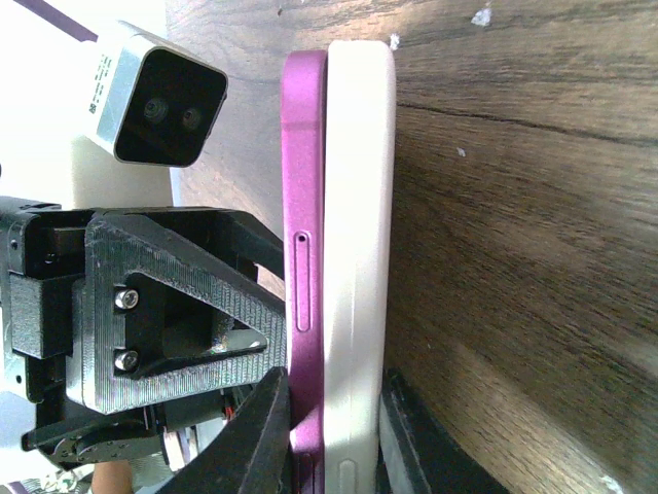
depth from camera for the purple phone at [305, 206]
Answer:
7.6 centimeters
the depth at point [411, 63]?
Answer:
11.3 centimeters
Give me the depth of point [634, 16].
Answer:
6.5 centimeters
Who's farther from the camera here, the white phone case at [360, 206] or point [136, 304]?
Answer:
point [136, 304]
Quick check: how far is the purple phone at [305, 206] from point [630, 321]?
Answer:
6.3 centimeters
